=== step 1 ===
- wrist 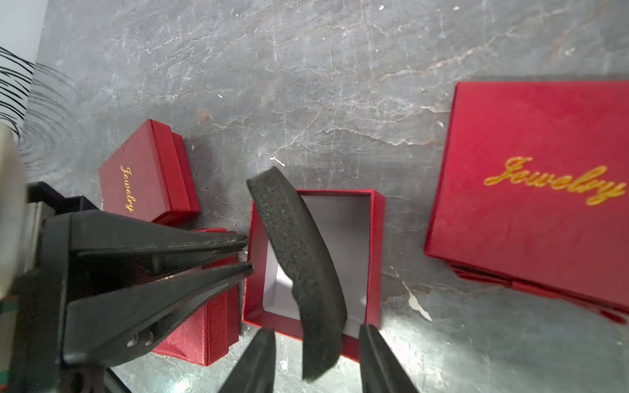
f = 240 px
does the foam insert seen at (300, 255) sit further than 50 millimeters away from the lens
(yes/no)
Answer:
yes
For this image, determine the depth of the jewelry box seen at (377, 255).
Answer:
137 millimeters
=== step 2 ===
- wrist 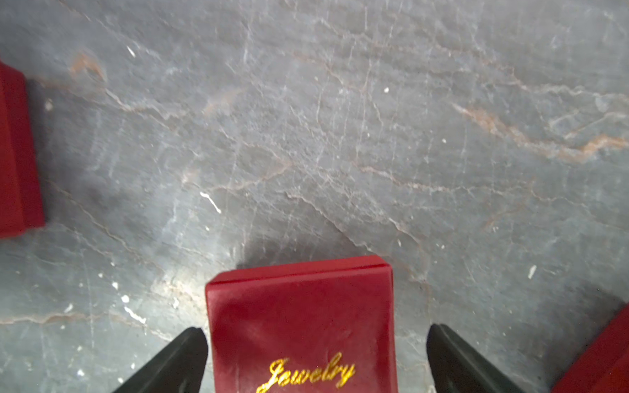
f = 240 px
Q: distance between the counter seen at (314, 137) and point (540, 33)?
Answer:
161 millimeters
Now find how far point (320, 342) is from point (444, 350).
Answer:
49 millimeters
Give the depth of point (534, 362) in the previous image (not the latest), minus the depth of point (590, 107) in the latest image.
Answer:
-44 millimeters
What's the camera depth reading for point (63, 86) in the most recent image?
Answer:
136 millimeters
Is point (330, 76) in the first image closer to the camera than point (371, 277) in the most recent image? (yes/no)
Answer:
no
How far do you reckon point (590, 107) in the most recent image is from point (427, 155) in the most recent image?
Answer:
116 millimeters
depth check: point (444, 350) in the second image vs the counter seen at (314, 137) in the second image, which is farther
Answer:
the counter seen at (314, 137) in the second image
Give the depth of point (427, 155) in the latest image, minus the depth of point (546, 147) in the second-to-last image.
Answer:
46 millimeters
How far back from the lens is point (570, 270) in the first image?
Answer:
95 millimeters
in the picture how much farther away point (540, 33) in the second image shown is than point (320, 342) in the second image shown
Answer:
52 millimeters
